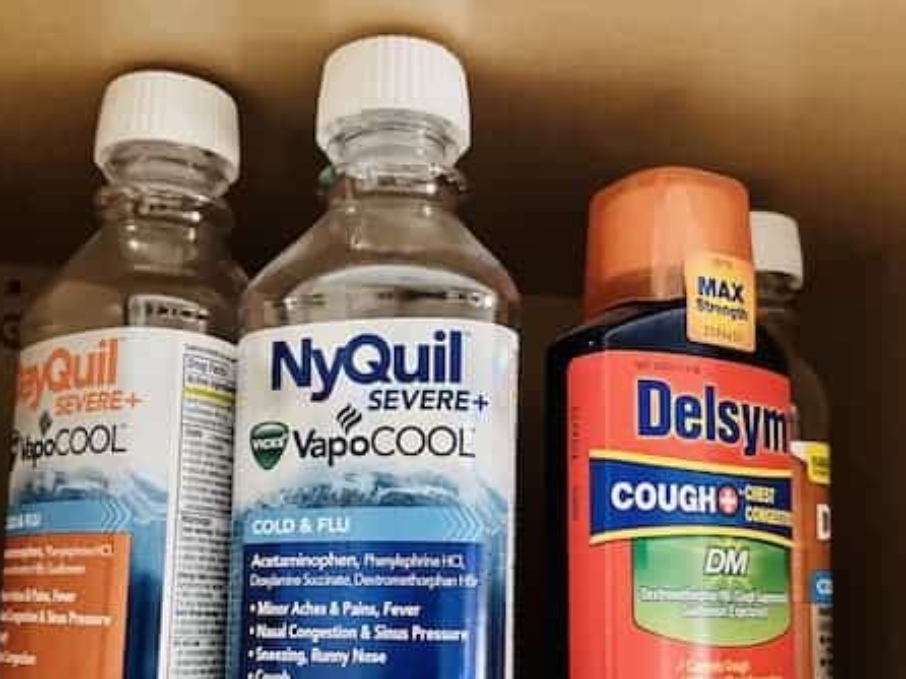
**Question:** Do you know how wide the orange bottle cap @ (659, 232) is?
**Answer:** 37 millimeters.

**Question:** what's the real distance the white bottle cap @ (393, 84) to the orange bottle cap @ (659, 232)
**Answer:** 89 millimeters.

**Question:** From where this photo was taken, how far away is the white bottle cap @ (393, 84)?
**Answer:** 553 millimeters.

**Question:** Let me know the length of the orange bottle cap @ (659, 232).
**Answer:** 53 millimeters.

